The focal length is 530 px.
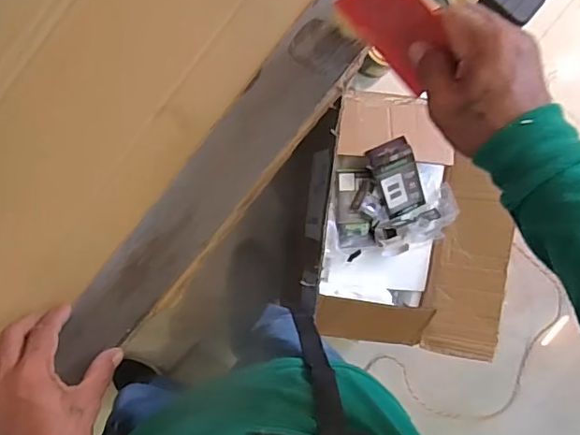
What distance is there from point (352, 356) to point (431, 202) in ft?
1.532

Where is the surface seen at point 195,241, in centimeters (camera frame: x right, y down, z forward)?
(-9.1, 2.3, 49.1)

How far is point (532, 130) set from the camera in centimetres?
37.1

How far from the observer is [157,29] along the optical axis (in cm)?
47.8

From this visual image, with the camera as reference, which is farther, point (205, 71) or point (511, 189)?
point (205, 71)

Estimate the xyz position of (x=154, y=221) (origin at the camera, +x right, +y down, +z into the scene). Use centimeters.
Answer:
(-13.0, 0.4, 49.0)

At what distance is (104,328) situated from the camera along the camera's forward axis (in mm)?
487

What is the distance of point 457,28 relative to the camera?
1.310 feet

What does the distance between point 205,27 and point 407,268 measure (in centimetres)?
71.8

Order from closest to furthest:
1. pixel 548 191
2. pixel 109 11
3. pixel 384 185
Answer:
pixel 548 191 < pixel 109 11 < pixel 384 185

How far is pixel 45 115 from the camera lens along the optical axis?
0.475 metres

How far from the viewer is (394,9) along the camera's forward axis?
1.429ft

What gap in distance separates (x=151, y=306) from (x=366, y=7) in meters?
0.324

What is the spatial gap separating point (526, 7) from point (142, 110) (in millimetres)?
1020

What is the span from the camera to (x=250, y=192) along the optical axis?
49.4cm

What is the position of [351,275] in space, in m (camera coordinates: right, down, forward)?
(0.114, 0.114, 1.046)

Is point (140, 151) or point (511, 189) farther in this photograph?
point (140, 151)

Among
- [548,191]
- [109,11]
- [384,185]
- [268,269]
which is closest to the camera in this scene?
[548,191]

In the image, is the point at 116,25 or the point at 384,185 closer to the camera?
the point at 116,25

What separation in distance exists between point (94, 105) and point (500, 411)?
1.301 meters

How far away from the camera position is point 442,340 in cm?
106.8

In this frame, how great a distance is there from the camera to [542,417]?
133.9cm

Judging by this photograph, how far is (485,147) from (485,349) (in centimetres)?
75.8
